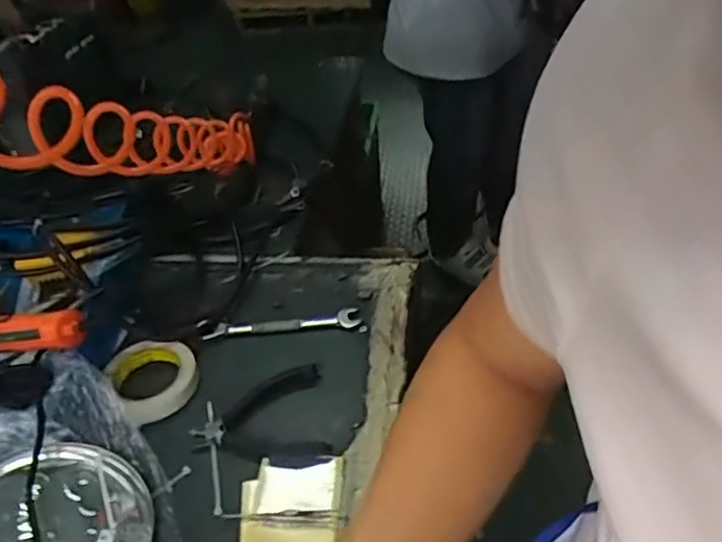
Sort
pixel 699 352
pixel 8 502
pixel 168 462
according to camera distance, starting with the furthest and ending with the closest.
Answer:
pixel 168 462 → pixel 8 502 → pixel 699 352

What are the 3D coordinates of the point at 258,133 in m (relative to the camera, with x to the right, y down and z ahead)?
(-0.209, -0.282, 1.350)

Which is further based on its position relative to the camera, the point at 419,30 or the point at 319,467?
the point at 419,30

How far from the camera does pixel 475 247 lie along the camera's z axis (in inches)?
77.96

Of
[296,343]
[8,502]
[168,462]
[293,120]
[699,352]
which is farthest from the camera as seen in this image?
[293,120]

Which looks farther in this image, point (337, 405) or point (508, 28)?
point (508, 28)

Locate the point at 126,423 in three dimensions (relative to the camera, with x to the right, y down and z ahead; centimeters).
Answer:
(-25.2, 16.5, 71.3)

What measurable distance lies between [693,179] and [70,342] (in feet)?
2.242

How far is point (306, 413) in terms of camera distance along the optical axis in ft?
2.381

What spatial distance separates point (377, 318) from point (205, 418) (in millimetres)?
243

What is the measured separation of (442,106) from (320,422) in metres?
1.073

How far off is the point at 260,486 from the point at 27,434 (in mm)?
237

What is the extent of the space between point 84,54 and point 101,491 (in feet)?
2.890

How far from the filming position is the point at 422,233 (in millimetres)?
2155

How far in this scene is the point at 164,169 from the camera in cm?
72.8

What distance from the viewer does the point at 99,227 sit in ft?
2.866

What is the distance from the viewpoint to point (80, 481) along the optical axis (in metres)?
0.663

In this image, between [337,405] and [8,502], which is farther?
[337,405]

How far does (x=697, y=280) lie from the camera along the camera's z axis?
17.4 cm

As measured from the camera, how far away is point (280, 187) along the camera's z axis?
110.0cm

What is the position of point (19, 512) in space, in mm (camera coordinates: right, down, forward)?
(-320, 226, 623)

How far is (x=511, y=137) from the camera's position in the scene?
161.6 centimetres

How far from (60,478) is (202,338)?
8.88 inches
